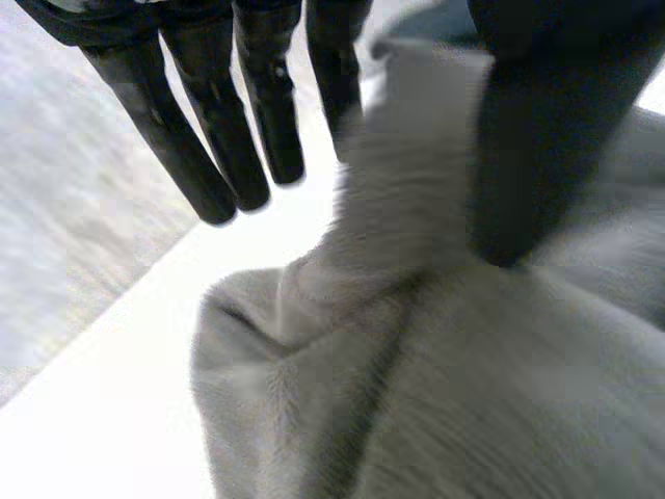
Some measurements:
The actual distance between the spot at (x=124, y=345) and the spot at (x=94, y=133) is close to 13.0 inches.
Of the spot at (x=124, y=345) and the spot at (x=98, y=105), the one with the larger depth is the spot at (x=98, y=105).
The image puts the spot at (x=94, y=133) at a depth of 23.6 inches.
From the viewpoint of this photo, the spot at (x=28, y=304) is 21.6 inches away.
The distance separating the spot at (x=185, y=248) and the spot at (x=28, y=304) is roughly 8.5 inches.
The camera is separated from the spot at (x=185, y=248) by 25.2 inches.
